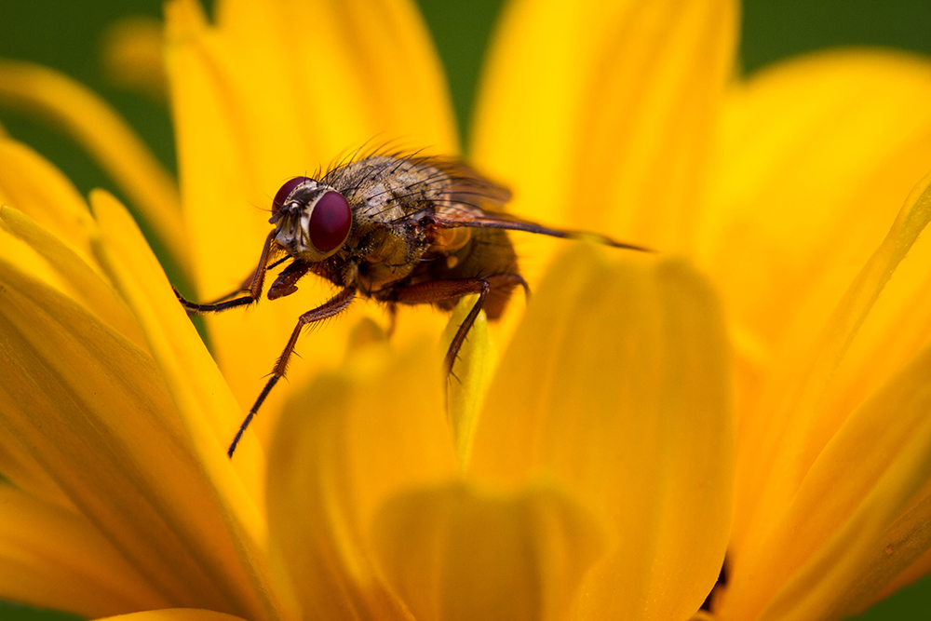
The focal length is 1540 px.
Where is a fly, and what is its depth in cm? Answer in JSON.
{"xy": [388, 244], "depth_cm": 3.6}
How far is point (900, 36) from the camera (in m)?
0.051
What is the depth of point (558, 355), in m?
0.025
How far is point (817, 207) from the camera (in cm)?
3.6
